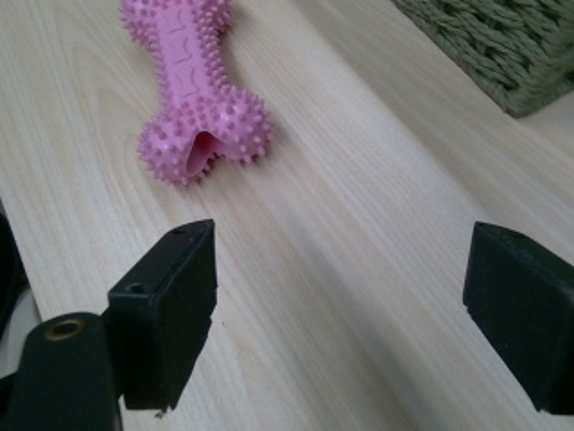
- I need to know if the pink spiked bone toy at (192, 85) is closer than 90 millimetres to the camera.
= no
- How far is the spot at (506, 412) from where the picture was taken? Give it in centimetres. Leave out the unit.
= 13.0
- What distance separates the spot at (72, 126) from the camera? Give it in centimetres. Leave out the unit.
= 21.0
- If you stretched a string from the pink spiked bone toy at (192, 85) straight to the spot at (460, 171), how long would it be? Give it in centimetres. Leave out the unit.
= 12.1
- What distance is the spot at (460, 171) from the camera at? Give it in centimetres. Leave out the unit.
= 16.5
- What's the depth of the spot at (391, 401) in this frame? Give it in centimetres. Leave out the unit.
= 13.7
